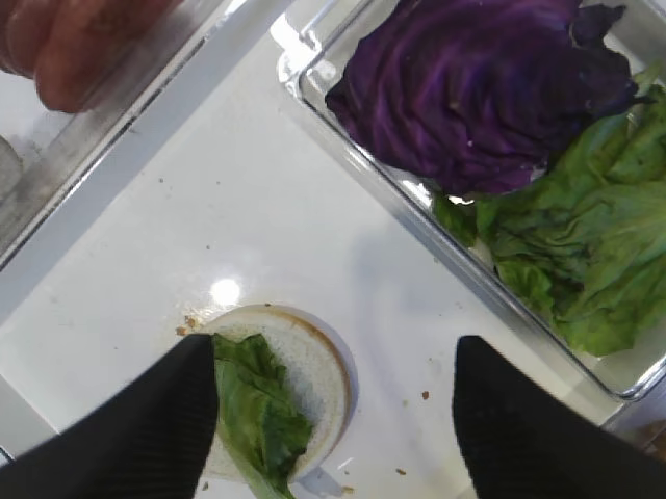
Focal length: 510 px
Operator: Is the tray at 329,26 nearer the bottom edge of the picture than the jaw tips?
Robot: No.
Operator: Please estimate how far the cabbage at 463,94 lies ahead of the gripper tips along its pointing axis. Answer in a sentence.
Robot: Depth-wise, along the approach, the cabbage at 463,94 lies in front of the fingers by 11.3 centimeters.
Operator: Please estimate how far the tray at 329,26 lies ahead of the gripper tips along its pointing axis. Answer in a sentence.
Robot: Depth-wise, along the approach, the tray at 329,26 lies in front of the fingers by 17.7 centimeters.
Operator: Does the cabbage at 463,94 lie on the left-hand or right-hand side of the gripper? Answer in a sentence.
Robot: To bring the tool in line with the cabbage at 463,94, nudge it right.
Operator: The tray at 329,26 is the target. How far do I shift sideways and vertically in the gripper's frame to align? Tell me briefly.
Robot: Move 0.2 centimeters left and 7.7 centimeters up.
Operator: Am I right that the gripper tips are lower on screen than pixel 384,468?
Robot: No.
